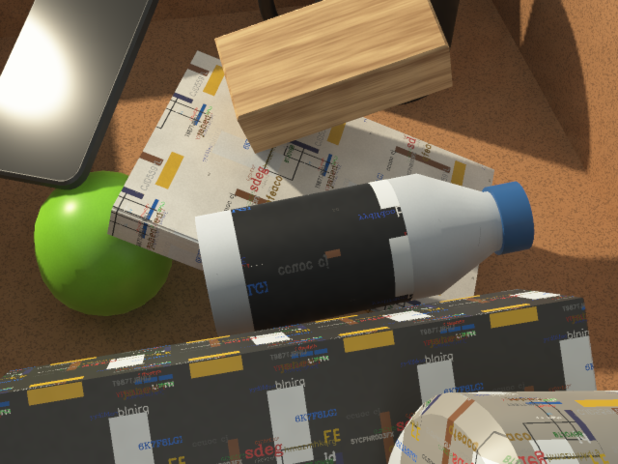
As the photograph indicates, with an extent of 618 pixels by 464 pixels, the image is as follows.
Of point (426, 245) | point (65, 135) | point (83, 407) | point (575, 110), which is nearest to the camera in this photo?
point (83, 407)

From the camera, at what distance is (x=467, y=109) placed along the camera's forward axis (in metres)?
0.58

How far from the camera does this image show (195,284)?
0.48 m

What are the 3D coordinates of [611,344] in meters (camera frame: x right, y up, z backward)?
(0.157, -0.058, -0.468)

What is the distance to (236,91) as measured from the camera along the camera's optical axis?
1.367 ft

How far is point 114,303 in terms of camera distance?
1.425 ft

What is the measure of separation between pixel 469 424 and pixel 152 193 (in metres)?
0.21

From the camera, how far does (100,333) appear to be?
1.521 ft

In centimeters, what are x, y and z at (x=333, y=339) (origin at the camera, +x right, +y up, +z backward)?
(0.8, -3.5, -29.5)

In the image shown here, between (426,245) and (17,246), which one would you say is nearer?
(426,245)

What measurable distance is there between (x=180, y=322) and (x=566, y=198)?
23.8cm

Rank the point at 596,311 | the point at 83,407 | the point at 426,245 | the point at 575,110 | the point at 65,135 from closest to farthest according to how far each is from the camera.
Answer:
the point at 83,407 → the point at 426,245 → the point at 65,135 → the point at 596,311 → the point at 575,110

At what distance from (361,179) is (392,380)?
0.567ft

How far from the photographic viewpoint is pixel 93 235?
16.49 inches

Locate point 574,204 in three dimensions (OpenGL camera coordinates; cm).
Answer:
(15.6, 1.6, -52.9)

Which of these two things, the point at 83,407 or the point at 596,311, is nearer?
the point at 83,407

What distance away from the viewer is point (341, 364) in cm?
29.5

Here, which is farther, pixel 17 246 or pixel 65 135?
pixel 17 246

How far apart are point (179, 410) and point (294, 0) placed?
1.366 feet

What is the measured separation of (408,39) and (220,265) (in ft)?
0.46

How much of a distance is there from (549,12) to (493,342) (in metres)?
0.33

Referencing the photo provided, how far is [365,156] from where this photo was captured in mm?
463

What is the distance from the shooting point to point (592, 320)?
1.565 feet
